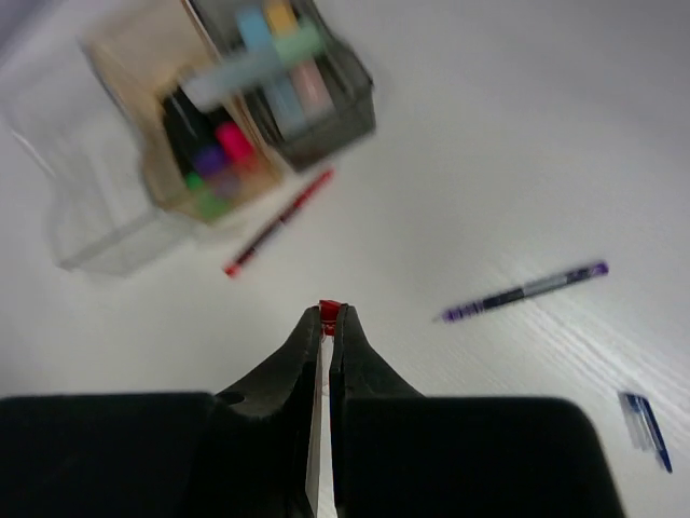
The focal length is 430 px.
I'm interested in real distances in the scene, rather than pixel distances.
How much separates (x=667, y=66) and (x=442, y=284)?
22.7 centimetres

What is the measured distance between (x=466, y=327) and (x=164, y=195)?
0.232m

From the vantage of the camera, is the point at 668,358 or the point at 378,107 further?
the point at 378,107

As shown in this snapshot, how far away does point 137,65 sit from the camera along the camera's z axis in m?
0.345

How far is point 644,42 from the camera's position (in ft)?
1.019

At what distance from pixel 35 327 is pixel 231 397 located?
363 mm

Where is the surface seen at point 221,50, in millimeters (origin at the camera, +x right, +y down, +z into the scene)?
(-103, -173, 345)

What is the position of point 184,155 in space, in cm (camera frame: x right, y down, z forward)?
(-12.2, -8.0, 31.9)

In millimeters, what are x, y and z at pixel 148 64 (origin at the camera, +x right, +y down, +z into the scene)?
(-165, -164, 349)

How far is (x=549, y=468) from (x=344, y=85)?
1.028 ft

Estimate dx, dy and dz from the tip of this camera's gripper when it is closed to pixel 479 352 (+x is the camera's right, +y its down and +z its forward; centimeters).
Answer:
(9.6, 4.3, 14.2)

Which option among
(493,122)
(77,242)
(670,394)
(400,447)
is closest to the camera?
(400,447)

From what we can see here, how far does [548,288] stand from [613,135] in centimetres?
12.3

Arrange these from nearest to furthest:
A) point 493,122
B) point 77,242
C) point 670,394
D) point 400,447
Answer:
point 400,447 < point 670,394 < point 493,122 < point 77,242

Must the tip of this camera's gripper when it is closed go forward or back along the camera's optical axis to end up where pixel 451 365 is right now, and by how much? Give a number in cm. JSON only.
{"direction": "forward", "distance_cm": 14.4}

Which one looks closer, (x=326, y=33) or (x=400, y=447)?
(x=400, y=447)

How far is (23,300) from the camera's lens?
0.353 m

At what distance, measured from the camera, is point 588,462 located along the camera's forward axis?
3.1 cm

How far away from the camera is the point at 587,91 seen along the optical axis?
31.1 centimetres

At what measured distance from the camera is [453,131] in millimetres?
321

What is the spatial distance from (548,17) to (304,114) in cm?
20.2

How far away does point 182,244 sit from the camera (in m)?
0.338

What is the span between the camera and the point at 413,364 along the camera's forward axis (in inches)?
11.68

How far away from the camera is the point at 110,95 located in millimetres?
313

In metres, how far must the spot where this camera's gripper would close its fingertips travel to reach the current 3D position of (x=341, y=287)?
0.164

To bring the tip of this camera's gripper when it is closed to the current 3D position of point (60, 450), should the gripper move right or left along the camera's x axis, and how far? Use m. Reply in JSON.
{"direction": "left", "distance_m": 0.016}
